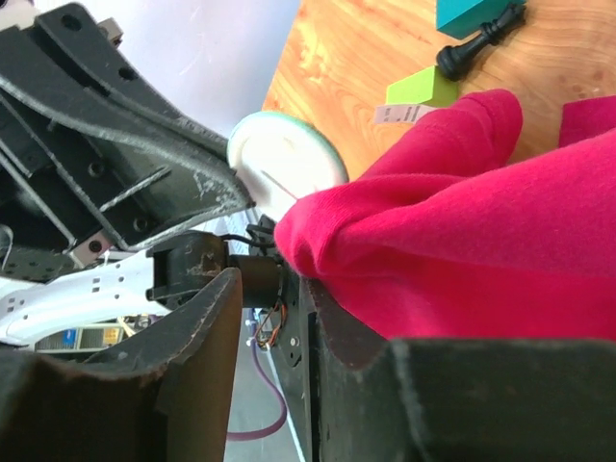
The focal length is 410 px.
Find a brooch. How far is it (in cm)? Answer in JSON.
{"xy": [286, 159], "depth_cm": 12.4}
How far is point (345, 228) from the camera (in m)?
0.12
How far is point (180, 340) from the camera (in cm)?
8.3
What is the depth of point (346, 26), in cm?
43.8
